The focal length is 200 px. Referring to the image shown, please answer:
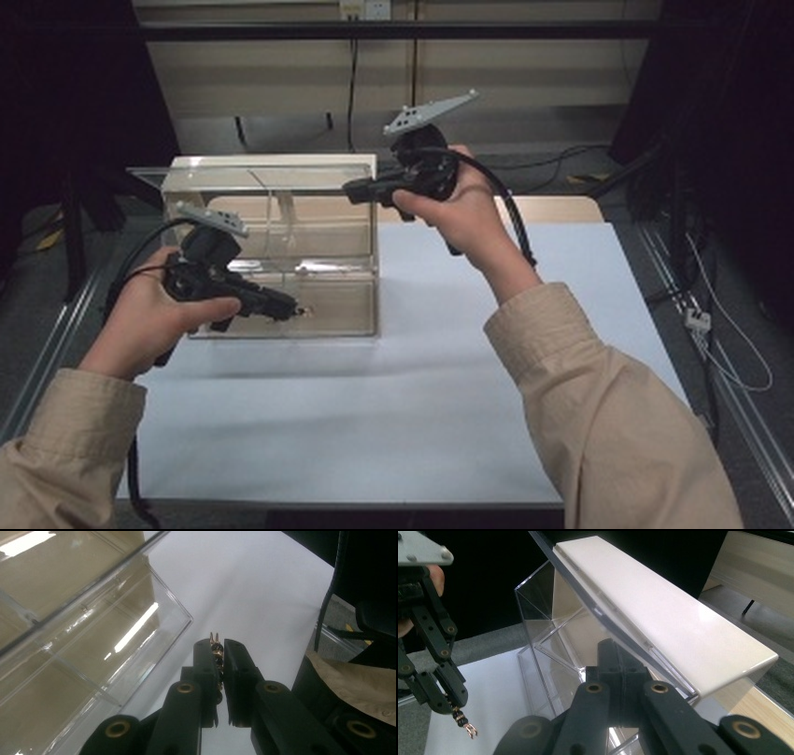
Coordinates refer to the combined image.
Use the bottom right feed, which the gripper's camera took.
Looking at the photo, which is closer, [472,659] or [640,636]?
[640,636]

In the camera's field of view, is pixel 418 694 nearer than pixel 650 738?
No

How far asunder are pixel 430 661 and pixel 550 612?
1.548m

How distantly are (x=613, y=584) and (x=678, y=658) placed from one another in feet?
0.333

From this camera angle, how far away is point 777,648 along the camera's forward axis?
51.95 inches

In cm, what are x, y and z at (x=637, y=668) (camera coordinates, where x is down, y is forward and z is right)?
(1.0, 8.2, 1.7)

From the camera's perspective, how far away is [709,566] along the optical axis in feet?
4.241

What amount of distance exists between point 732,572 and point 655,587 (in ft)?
4.893

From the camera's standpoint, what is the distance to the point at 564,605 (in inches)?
14.06

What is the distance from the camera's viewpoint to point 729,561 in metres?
1.324

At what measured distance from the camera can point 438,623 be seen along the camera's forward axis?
0.172 m

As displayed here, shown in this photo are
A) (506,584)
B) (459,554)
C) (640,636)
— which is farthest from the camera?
(506,584)

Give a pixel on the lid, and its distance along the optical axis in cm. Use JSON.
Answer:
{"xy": [659, 611], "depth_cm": 16.2}

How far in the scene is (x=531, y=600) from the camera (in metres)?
0.302

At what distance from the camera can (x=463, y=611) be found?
125.4 centimetres

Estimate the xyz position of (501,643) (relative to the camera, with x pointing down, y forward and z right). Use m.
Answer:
(0.005, 1.437, -0.670)

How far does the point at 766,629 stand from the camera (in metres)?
1.447

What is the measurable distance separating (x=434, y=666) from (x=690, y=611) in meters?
1.722
